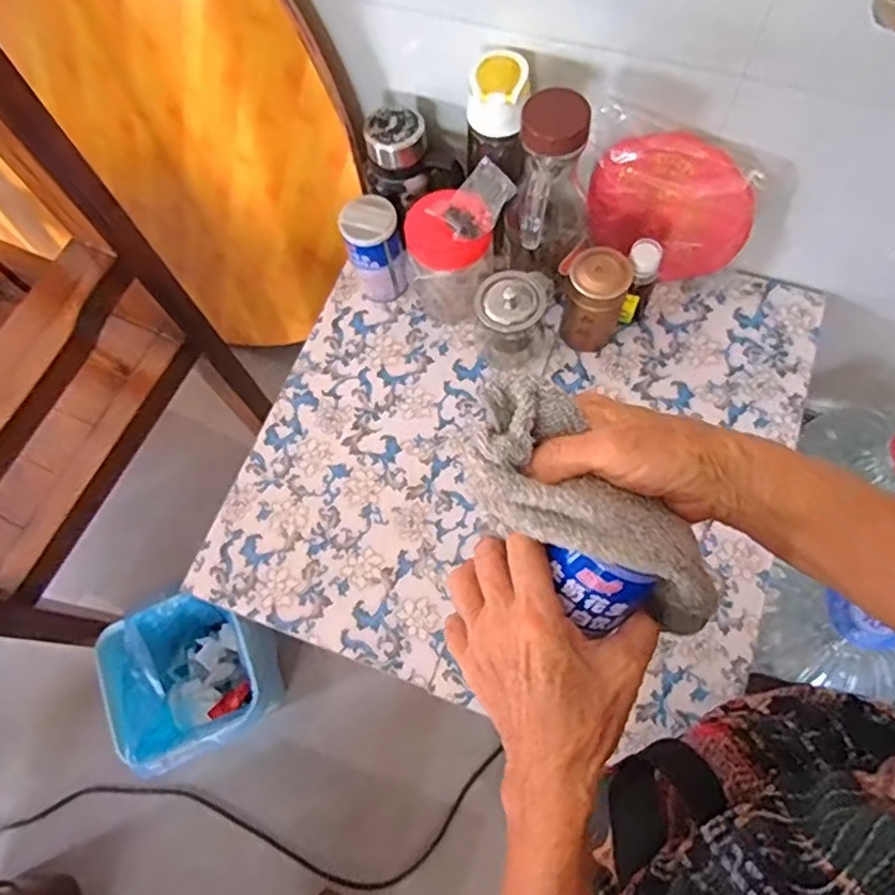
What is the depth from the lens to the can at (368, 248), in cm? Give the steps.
Edges: (359, 196), (393, 300)
True size parallel to the image plane ≈ 12.9 cm
Size in the image = √((393 − 359)² + (300 − 196)²) = 109 px
Focal length ≈ 660 px
Depth = focal length × true size ÷ size in the image = 660 × 12.9 ÷ 109 = 78.1 cm
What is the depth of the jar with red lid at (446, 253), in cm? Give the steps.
Edges: (447, 189), (447, 324)
True size parallel to the image plane ≈ 15.6 cm
Size in the image = 324 − 189 = 135 px
Depth = focal length × true size ÷ size in the image = 660 × 15.6 ÷ 135 = 76.3 cm
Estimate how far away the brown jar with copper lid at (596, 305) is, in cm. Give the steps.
Edges: (596, 247), (596, 352)
True size parallel to the image plane ≈ 11.8 cm
Size in the image = 352 − 247 = 105 px
Depth = focal length × true size ÷ size in the image = 660 × 11.8 ÷ 105 = 74.2 cm
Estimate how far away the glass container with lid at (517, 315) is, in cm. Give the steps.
Edges: (510, 270), (510, 370)
True size parallel to the image plane ≈ 11.3 cm
Size in the image = 370 − 270 = 100 px
Depth = focal length × true size ÷ size in the image = 660 × 11.3 ÷ 100 = 74.6 cm
